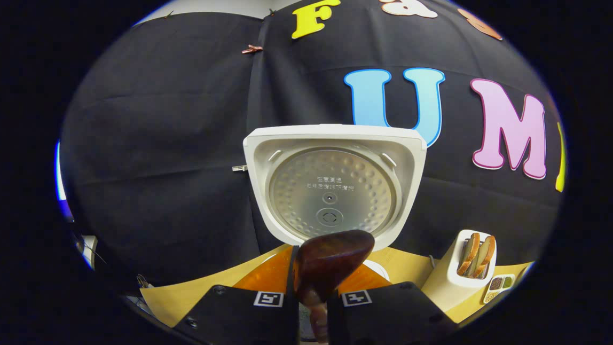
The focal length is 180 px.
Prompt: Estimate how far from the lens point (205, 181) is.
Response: That's 66.0 cm.

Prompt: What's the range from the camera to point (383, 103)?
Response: Point (383, 103) sits about 45.7 cm away.

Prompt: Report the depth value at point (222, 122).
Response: I'd estimate 68.6 cm.

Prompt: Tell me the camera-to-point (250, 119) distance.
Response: It's roughly 74.6 cm from the lens.

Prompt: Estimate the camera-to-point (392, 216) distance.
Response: The camera is 21.6 cm from point (392, 216).

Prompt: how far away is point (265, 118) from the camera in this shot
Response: Point (265, 118) sits about 73.3 cm away.

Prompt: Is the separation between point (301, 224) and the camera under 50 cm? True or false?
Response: True.

